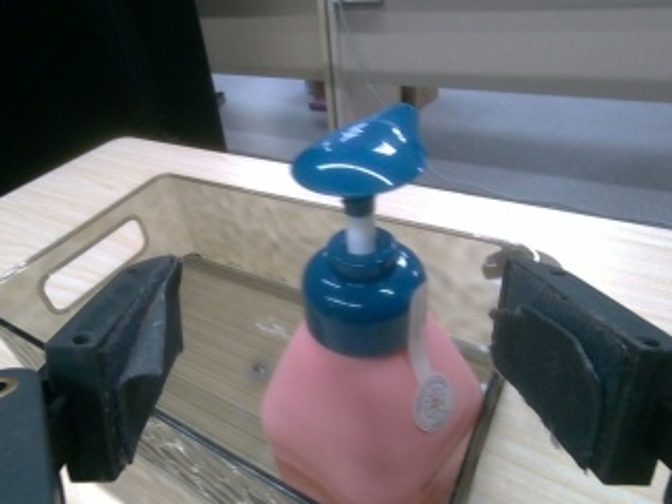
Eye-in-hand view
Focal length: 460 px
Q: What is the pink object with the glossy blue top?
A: It is a pump dispenser bottle.
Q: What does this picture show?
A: A pink pump bottle with a dark blue top stands in a translucent brownish tray on a light wooden table, between the dark jaws of a gripper.
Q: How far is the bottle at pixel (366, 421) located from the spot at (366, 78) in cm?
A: Estimated: 164.7 centimeters.
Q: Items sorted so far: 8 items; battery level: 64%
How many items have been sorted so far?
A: 8 items
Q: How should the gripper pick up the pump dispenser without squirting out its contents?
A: Grip it around the sides and lift it upright, without pressing down on the pump head.
